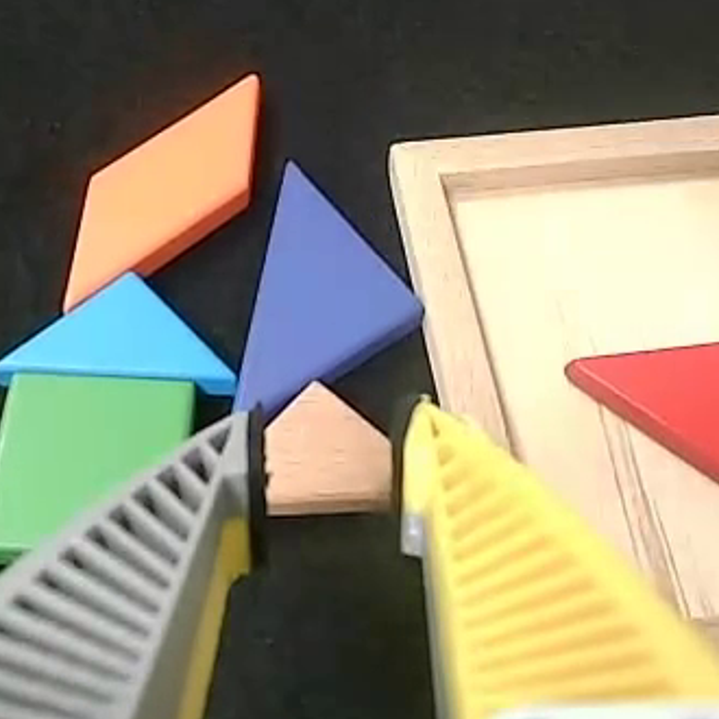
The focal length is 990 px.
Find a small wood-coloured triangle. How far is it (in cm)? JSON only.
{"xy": [332, 428], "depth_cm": 18.7}
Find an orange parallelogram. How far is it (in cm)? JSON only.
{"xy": [166, 184], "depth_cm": 21.0}
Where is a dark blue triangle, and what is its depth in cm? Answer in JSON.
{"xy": [319, 293], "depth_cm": 20.1}
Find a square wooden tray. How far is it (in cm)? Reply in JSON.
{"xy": [434, 260], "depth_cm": 20.6}
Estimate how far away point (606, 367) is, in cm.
19.2
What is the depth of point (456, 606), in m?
0.101
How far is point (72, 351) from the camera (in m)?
0.187
